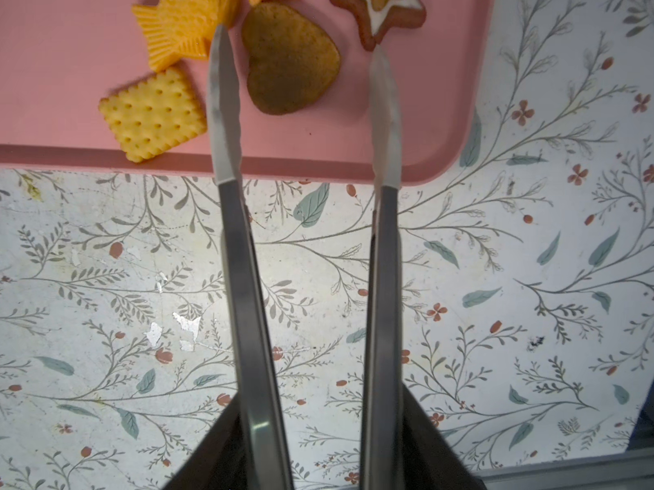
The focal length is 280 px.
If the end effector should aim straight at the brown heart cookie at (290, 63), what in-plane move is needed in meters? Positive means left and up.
[0.020, 0.101]
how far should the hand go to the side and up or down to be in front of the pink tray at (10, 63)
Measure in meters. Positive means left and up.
[0.164, 0.101]
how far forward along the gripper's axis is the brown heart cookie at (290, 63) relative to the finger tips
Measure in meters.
0.102
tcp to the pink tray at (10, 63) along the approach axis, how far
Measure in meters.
0.099
